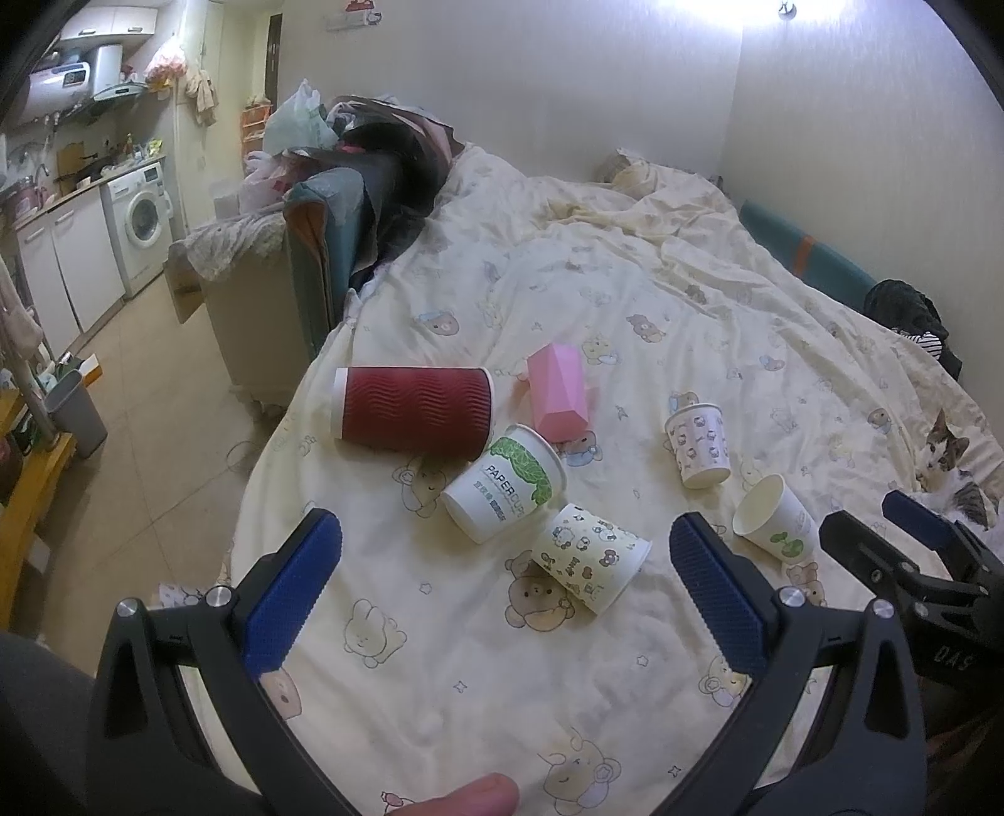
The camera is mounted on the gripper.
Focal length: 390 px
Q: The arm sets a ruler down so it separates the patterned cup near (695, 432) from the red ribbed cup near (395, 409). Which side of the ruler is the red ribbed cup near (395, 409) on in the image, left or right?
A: left
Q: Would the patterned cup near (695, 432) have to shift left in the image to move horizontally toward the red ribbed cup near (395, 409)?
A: yes
